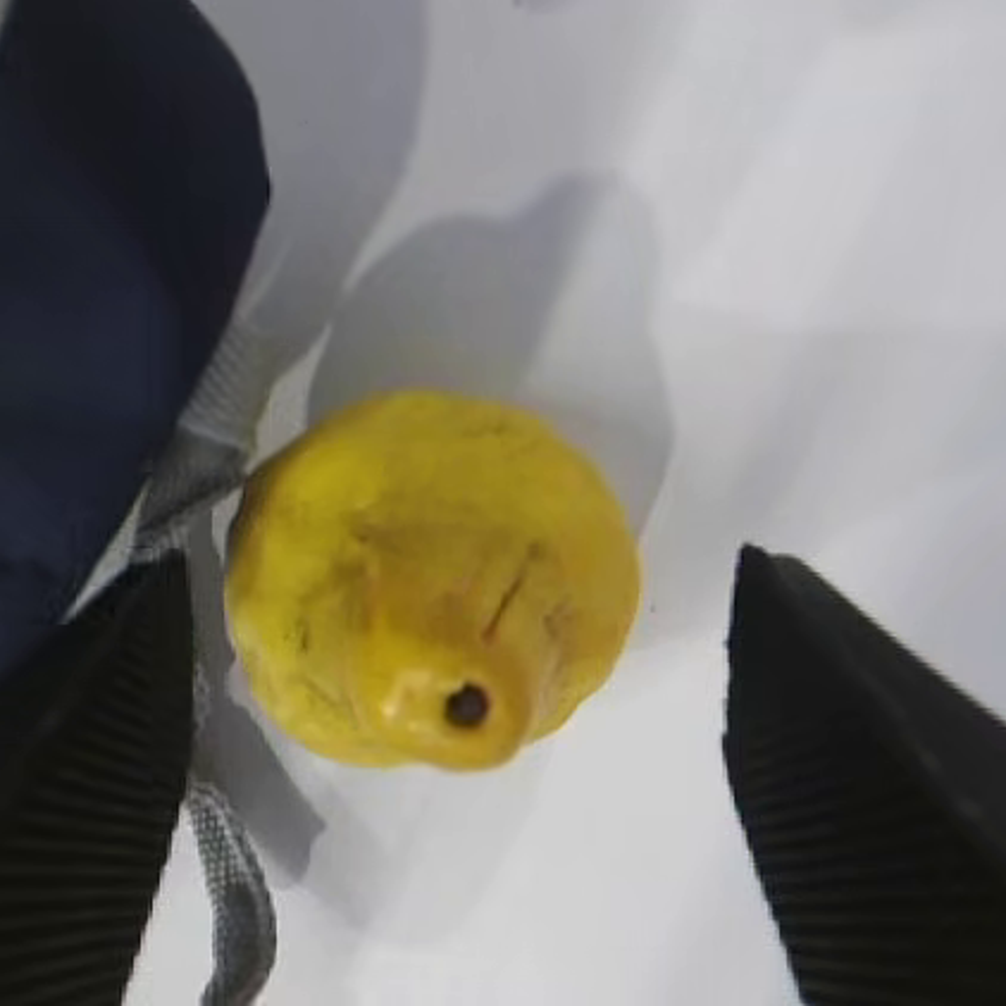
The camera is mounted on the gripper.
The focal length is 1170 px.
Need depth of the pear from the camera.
About 7.7 in
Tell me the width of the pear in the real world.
About 3.2 in
